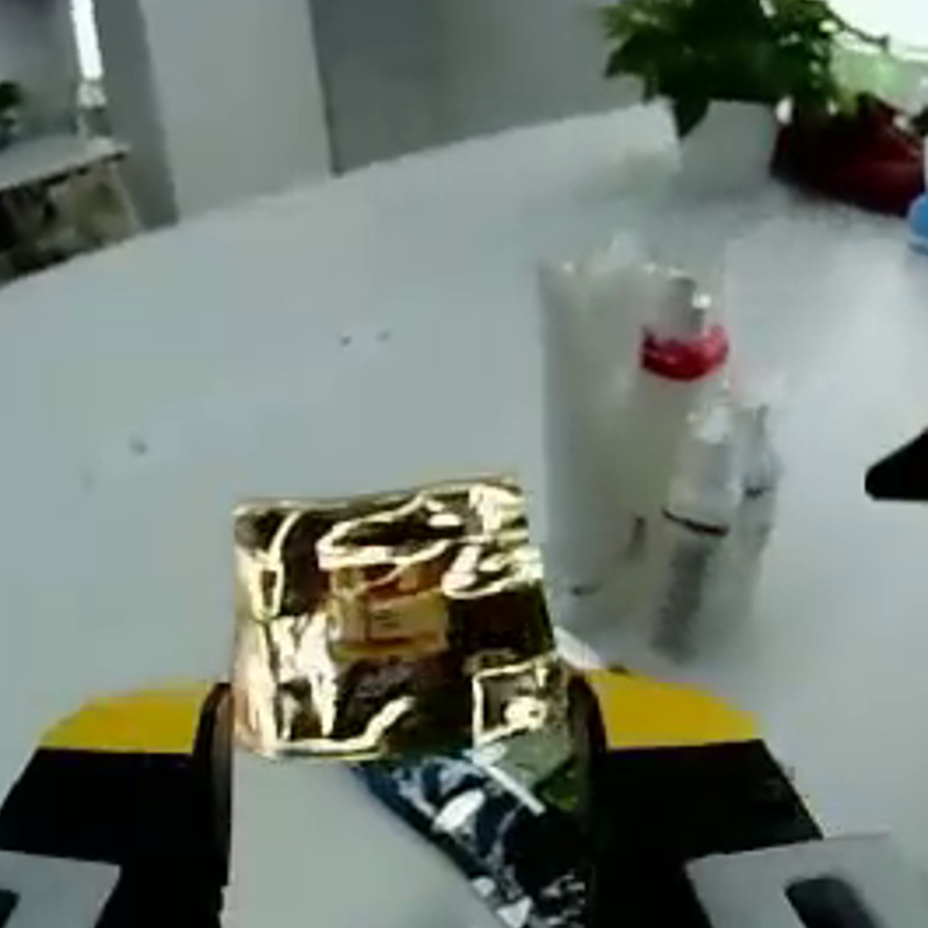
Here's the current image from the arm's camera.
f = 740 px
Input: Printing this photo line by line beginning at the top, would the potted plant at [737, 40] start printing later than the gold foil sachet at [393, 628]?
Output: no
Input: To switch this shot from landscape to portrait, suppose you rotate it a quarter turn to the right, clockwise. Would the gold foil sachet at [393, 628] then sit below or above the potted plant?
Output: above
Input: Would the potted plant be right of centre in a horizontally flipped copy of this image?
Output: no
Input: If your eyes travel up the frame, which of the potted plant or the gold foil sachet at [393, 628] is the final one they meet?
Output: the potted plant
